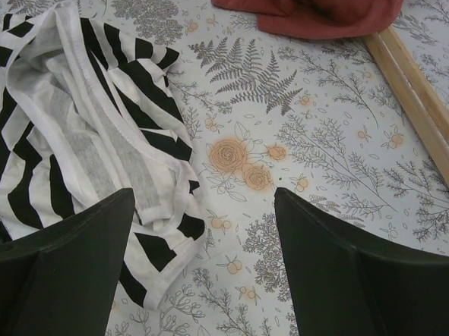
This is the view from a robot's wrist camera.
Would panning the wrist camera slightly left bring the striped fabric located at (x=73, y=121) nearer the image centre? Yes.
Suppose a robot drags the striped fabric located at (x=73, y=121) a little to the left. Relative to the image, is that toward the centre or away from the centre? Away from the centre.
Does dragging the floral table cover located at (x=302, y=116) leftward take it away from the middle of the image? No.
With 12 o'clock as straight ahead, which is closer to the direction of the floral table cover located at (x=302, y=116) for a viewer in front of the camera looking back at it: 3 o'clock or 9 o'clock? 9 o'clock.
